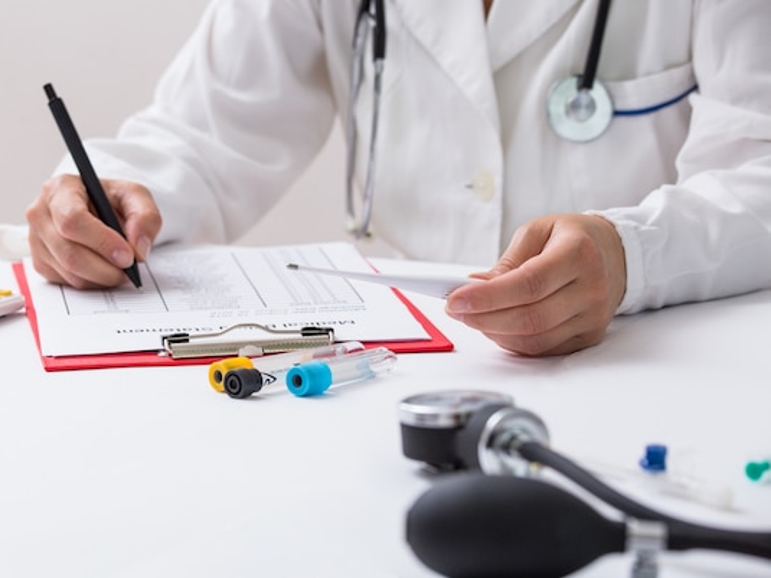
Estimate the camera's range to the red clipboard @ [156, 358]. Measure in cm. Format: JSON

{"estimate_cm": 94.1}

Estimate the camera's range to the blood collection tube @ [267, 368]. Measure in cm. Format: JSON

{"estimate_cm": 90.5}

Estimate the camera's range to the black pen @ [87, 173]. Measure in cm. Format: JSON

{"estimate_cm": 111.5}

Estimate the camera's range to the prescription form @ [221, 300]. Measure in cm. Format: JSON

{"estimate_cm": 103.5}

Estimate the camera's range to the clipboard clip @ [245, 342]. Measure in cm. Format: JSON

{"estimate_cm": 94.6}

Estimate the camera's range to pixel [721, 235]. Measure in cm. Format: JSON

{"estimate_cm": 106.2}

